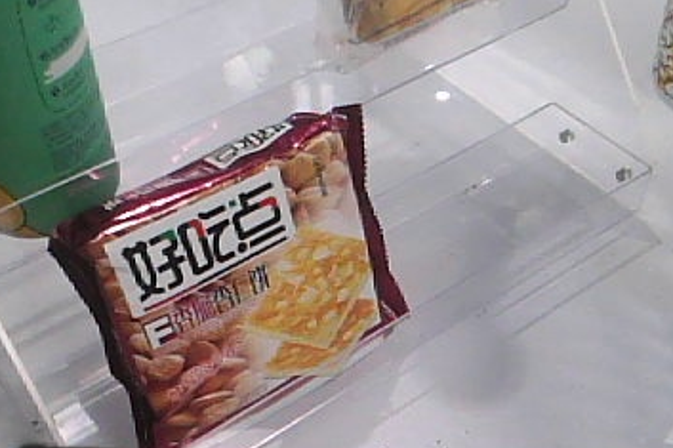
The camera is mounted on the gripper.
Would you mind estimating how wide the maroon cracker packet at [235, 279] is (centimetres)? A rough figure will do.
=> 14 cm
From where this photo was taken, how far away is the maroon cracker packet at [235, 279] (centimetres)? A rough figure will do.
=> 39 cm
